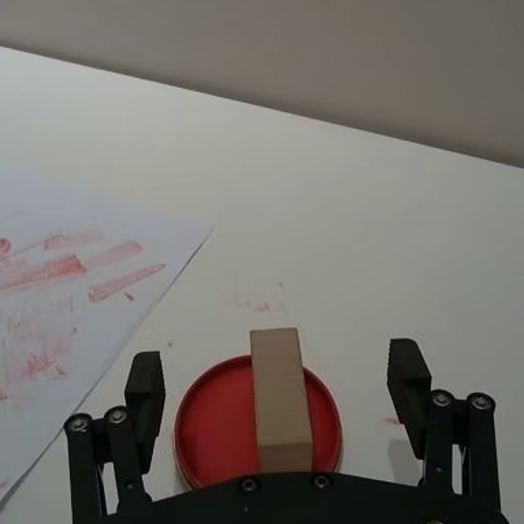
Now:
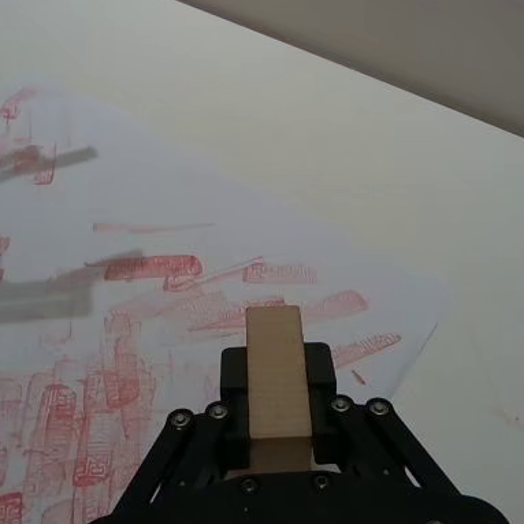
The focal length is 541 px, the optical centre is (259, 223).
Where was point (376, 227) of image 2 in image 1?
[156, 194]
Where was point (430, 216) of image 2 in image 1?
[199, 179]
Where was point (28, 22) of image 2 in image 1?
out of view
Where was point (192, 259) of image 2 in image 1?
[2, 241]
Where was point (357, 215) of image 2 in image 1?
[141, 188]
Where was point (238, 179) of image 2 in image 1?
[45, 178]
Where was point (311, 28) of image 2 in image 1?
[110, 51]
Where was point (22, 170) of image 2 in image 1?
out of view
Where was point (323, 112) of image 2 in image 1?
[120, 117]
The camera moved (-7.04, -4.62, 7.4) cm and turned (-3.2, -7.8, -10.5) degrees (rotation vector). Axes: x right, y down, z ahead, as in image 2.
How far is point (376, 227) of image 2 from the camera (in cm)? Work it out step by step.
Same point in image 1: (156, 194)
Lens distortion: small
Without the rotation = (156, 194) rotated by (3.2, 7.8, 10.5) degrees = (240, 153)
Disparity in x = 240 - 376 = -136 px
Pixels from centre = 240 - 259 = -19 px
Depth = (focal length * move right - pixels from centre * move ahead) / disparity = (541 * (-7.04) - (-19) * 7.4) / (-136) = (-3808.64 - (-140.6)) / (-136) = -3668.04 / (-136) = 27.0 cm
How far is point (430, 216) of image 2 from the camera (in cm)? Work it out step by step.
Same point in image 1: (199, 179)
Lens distortion: small
Without the rotation = (199, 179) rotated by (3.2, 7.8, 10.5) degrees = (284, 145)
Disparity in x = 284 - 430 = -146 px
Pixels from centre = 284 - 259 = 25 px
Depth = (focal length * move right - pixels from centre * move ahead) / disparity = (541 * (-7.04) - 25 * 7.4) / (-146) = (-3808.64 - 185) / (-146) = -3993.64 / (-146) = 27.4 cm
